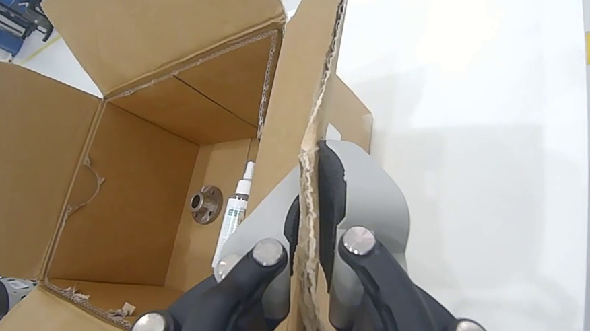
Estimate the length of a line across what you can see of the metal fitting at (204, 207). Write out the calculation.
Actual size ≈ 5.8 cm
Edge pixels: (193, 219), (220, 191)
Apparent size = √((220 − 193)² + (219 − 191)²) = 39 px
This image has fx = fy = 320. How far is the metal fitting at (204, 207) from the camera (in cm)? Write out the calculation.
Distance = focal length × actual size / apparent size = 320 × 5.8 / 39 = 47.6 cm
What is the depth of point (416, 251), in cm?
28.8
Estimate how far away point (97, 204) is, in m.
0.395
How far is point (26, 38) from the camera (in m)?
4.859
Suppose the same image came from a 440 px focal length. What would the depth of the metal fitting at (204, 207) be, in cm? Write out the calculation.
Distance = focal length × actual size / apparent size = 440 × 5.8 / 39 = 65.4 cm
